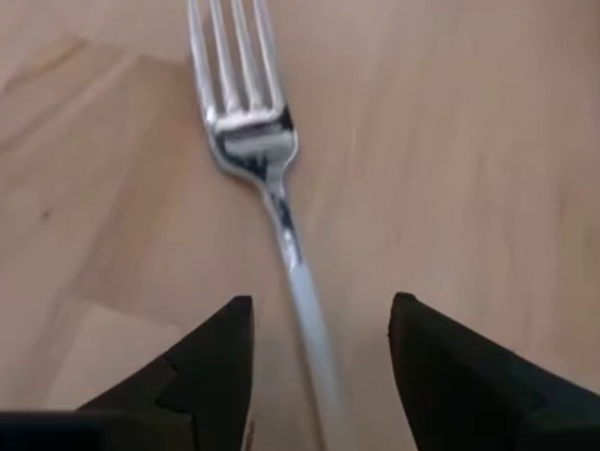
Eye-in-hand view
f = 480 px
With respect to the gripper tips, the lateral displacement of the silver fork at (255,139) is 2 centimeters left.
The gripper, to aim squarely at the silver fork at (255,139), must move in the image up.
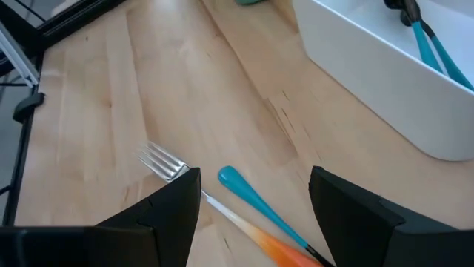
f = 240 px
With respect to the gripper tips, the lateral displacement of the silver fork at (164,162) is 9 centimeters left.
